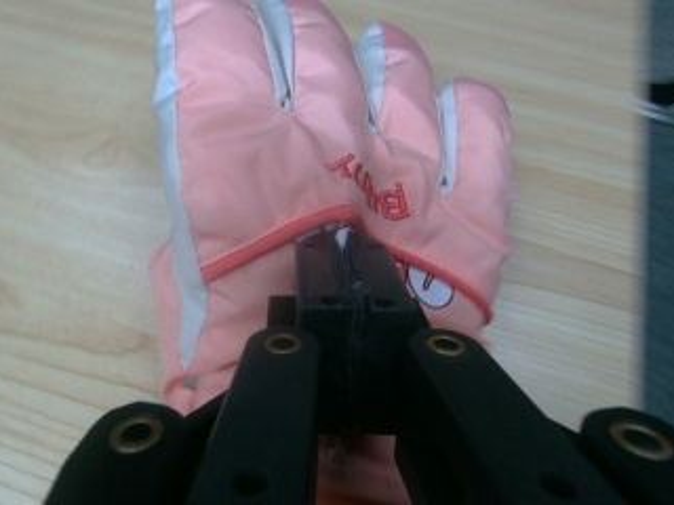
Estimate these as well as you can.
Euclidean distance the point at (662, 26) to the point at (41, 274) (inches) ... 56
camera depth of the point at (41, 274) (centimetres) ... 14
